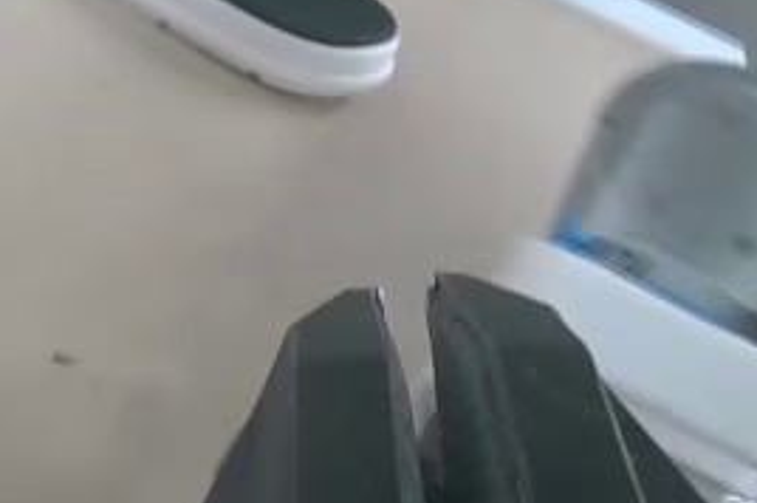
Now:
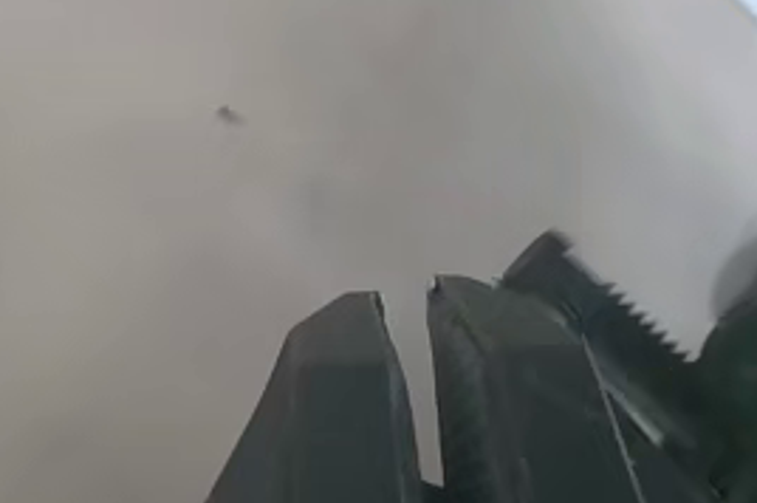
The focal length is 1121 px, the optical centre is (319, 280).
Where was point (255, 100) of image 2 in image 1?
[117, 334]
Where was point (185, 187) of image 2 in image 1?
[40, 434]
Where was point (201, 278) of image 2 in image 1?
out of view
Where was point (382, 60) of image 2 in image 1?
[258, 257]
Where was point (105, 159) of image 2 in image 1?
out of view
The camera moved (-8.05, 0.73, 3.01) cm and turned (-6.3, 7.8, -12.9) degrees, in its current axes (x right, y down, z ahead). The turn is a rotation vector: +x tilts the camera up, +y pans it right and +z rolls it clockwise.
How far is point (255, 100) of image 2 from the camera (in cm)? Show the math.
Match in image 1: (117, 334)
Lens distortion: small
With the camera's turn undone = (117, 334) rotated by (6.3, -7.8, 12.9) degrees = (-38, 145)
Shift in x = -38 - 255 = -293 px
Pixels from centre = -38 - 319 = -357 px
Depth = (focal length * move right - pixels from centre * move ahead) / shift = (1121 * (-8.05) - (-357) * 3.01) / (-293) = (-9024.05 - (-1074.57)) / (-293) = -7949.48 / (-293) = 27.1 cm
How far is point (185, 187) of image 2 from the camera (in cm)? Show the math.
Match in image 1: (40, 434)
Lens distortion: small
With the camera's turn undone = (40, 434) rotated by (6.3, -7.8, 12.9) degrees = (-140, 229)
Shift in x = -140 - 185 = -325 px
Pixels from centre = -140 - 319 = -459 px
Depth = (focal length * move right - pixels from centre * move ahead) / shift = (1121 * (-8.05) - (-459) * 3.01) / (-325) = (-9024.05 - (-1381.59)) / (-325) = -7642.46 / (-325) = 23.5 cm
